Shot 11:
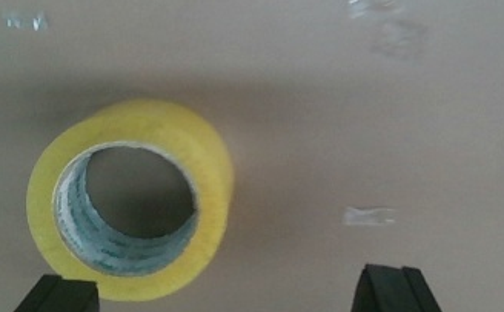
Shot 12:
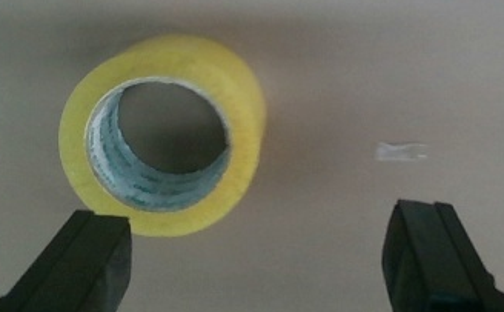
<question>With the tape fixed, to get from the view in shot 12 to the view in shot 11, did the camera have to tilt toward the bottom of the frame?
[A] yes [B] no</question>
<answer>[B]</answer>
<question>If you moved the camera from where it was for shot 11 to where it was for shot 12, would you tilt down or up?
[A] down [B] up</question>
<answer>[A]</answer>
